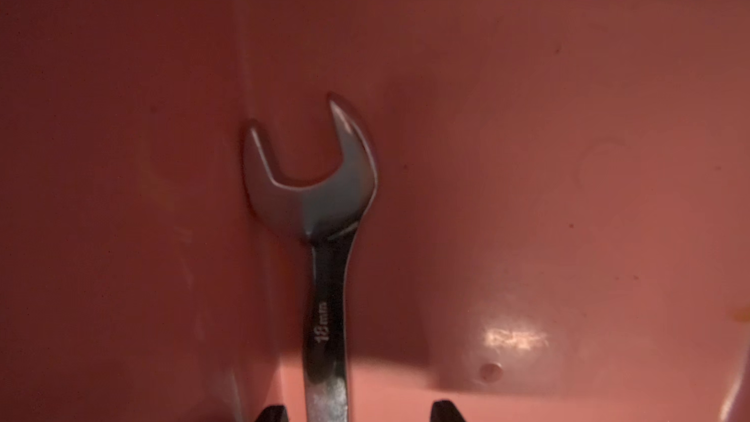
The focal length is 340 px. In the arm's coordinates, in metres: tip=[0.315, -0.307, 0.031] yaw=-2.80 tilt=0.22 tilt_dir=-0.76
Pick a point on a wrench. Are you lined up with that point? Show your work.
Wrench: at (326, 306)
Going straight down, the gripper lands at: (368, 355)
Gap right in the image ≈ -0.013 m
Gap up in the image ≈ 0.017 m
Image right, in the arm's axes = (cos(yaw), sin(yaw)) = (cos(-2.80), sin(-2.80)) = (-0.942, -0.335)
Image up, in the arm's axes = (-sin(yaw), cos(yaw)) = (0.335, -0.942)
Move = gap right * image right + gap up * image up = -0.013 * (-0.942, -0.335) + 0.017 * (0.335, -0.942) = (0.018, -0.012) m
New position = tip + move = (0.315, -0.307) + (0.018, -0.012) = (0.333, -0.319) m
Length of the move = sqrt(0.018^2 + (-0.012)^2) = 0.022 m
Lined up (within 0.02 m)? 0.022 >= 0.02, so no
